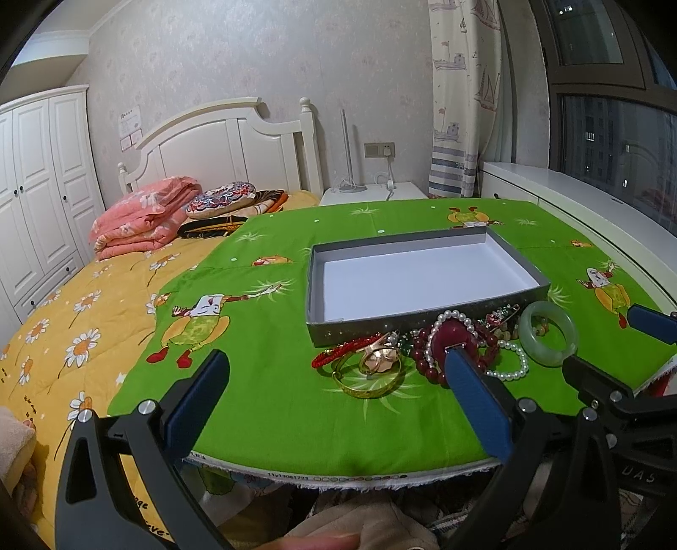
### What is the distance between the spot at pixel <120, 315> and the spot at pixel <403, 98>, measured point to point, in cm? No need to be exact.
164 cm

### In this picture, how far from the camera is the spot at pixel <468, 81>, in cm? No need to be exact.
69 cm

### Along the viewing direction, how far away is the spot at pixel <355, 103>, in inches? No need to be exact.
47 in

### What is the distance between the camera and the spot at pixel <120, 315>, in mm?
631 mm

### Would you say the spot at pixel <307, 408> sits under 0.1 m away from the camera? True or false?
false

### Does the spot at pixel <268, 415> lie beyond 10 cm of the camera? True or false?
true

